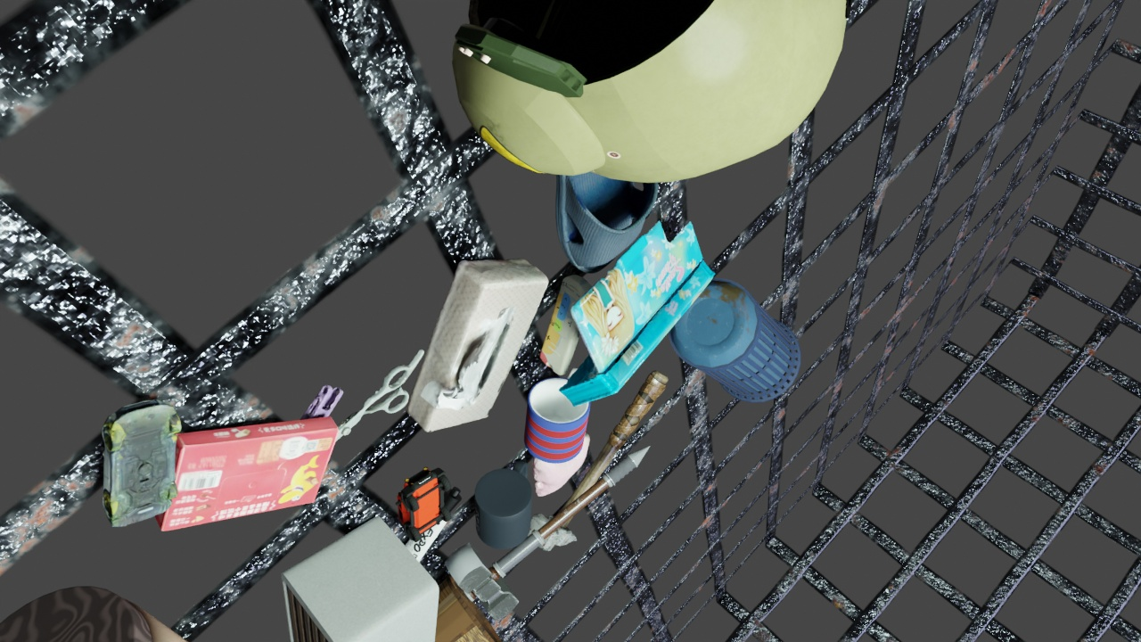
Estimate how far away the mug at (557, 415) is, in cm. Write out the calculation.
Opposite edges: (557, 377), (557, 463)
Physical span parallel to the image plane ~ 10.6 cm
Span in pixels = 463 - 377 = 86 px
Focal length ~ 820 px
Depth = focal length * physical span / span in pixels = 820 * 10.6 / 86 = 101.1 cm
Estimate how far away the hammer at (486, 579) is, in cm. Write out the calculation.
Opposite edges: (648, 446), (499, 622)
Physical span parallel to the image plane ~ 32.2 cm
Span in pixels = sqrt((648 - 499)**2 + (622 - 446)**2) = 231 px
Depth = focal length * physical span / span in pixels = 820 * 32.2 / 231 = 114.3 cm
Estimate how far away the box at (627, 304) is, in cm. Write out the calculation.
Opposite edges: (696, 235), (560, 391)
Physical span parallel to the image plane ~ 23.8 cm
Span in pixels = sqrt((696 - 560)**2 + (391 - 235)**2) = 207 px
Depth = focal length * physical span / span in pixels = 820 * 23.8 / 207 = 94.3 cm
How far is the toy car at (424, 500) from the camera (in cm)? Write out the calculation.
Opposite edges: (402, 526), (456, 488)
Physical span parallel to the image plane ~ 7.3 cm
Span in pixels = sqrt((456 - 402)**2 + (526 - 488)**2) = 66 px
Depth = focal length * physical span / span in pixels = 820 * 7.3 / 66 = 90.7 cm
